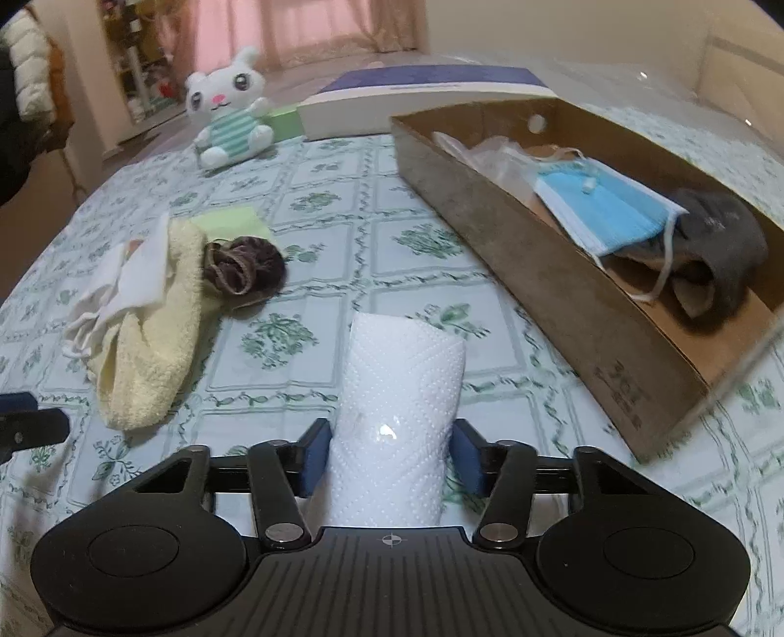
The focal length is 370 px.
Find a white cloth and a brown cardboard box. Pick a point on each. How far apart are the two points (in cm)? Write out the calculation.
White cloth: pixel (404, 366), depth ≈ 14.1 cm
Brown cardboard box: pixel (651, 370), depth ≈ 11.8 cm
Offset in the image plane ≈ 9.8 cm
Depth offset = 14.1 - 11.8 = 2.3 cm
Straight-line distance = √(offset in the image plane² + depth offset²) = √(9.8² + 2.3²) = 10.1 cm
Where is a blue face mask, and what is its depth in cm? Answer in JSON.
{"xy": [602, 208], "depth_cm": 24.7}
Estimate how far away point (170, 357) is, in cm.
18.7
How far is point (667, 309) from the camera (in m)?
0.19
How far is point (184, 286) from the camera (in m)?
0.20
